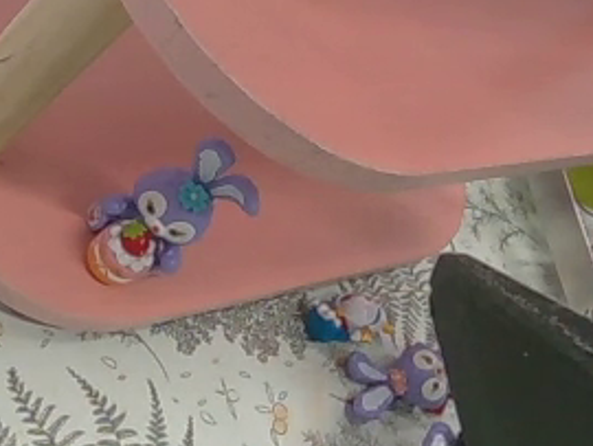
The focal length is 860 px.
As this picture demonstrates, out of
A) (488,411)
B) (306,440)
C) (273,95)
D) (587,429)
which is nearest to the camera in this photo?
(587,429)

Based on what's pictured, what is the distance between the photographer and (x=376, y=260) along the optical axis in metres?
0.516

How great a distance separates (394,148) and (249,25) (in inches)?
2.40

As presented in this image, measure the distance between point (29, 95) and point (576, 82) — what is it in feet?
0.764

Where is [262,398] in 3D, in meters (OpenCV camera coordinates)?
(-0.019, 0.091, 0.457)

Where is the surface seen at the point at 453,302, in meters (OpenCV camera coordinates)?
(0.025, 0.013, 0.145)

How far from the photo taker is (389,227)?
53.6cm

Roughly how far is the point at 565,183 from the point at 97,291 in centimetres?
42.9

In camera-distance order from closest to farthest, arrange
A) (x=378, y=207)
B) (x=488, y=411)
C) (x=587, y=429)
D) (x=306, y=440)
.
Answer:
(x=587, y=429) < (x=488, y=411) < (x=306, y=440) < (x=378, y=207)

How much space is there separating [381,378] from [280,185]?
0.416ft

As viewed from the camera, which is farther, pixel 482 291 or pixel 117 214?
pixel 117 214

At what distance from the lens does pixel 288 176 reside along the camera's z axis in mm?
491

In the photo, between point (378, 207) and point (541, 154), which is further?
point (378, 207)

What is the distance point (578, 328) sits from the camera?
0.112 meters

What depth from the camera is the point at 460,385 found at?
0.465 ft

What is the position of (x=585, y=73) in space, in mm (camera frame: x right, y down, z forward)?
(126, -66, 394)

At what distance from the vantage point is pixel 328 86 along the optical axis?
0.868 feet

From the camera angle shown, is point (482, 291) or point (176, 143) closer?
point (482, 291)

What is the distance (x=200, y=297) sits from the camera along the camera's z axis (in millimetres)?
416

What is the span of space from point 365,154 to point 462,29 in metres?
0.099

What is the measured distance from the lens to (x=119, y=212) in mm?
369

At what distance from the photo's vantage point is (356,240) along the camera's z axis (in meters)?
0.511

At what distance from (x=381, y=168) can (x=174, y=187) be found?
11.9 centimetres
